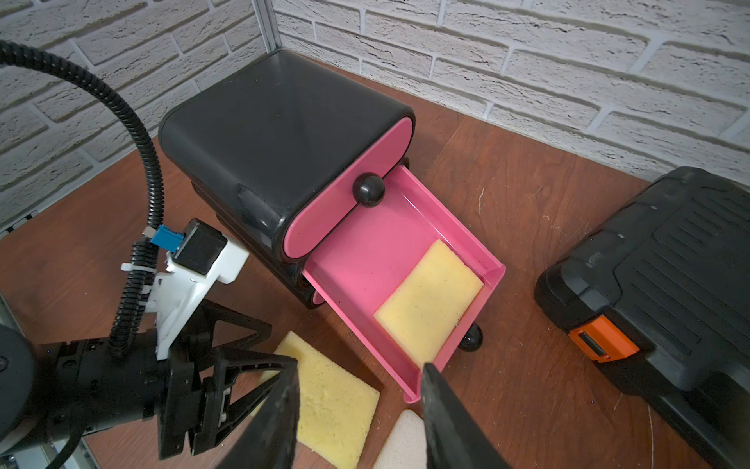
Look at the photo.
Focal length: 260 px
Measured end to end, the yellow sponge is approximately 11.5 centimeters.
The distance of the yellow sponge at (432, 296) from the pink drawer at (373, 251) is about 8.2 centimeters.
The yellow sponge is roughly 7.0 centimeters across.
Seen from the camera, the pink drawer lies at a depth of 31.2 centimeters.
